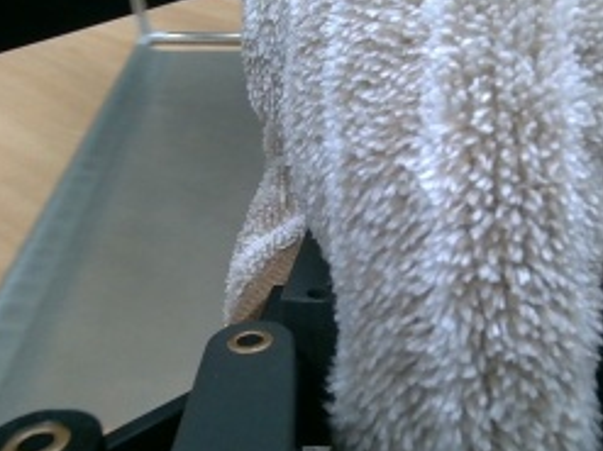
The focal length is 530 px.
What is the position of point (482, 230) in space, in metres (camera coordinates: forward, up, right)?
(0.061, -0.001, 0.022)

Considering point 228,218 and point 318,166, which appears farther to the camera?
point 228,218

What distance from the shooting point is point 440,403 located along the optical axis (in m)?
0.061

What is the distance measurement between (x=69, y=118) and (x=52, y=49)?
0.153 meters

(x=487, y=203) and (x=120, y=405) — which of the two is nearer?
(x=487, y=203)

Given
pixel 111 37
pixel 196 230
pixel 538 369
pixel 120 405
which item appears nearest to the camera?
pixel 538 369

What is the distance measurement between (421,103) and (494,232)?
0.019m

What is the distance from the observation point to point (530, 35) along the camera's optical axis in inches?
2.55

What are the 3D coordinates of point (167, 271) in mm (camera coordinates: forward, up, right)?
(318, -27, -75)

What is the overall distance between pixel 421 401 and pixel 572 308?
22 millimetres

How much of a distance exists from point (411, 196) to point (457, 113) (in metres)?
0.012

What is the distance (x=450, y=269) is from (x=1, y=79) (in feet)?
1.822

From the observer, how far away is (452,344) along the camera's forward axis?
2.39 inches

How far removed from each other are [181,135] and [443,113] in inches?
15.54

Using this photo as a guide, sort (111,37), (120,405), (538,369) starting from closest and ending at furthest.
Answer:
(538,369) → (120,405) → (111,37)

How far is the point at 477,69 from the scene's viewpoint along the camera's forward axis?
0.065 m

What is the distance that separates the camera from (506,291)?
0.060 m

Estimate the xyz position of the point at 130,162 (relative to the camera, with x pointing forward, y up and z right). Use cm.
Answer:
(41.0, 4.6, -12.1)

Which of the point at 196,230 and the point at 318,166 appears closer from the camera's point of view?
the point at 318,166

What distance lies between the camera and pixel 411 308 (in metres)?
0.063

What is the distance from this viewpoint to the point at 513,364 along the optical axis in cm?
5.9

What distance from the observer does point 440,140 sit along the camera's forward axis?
0.210 ft

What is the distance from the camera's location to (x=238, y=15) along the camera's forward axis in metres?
0.657
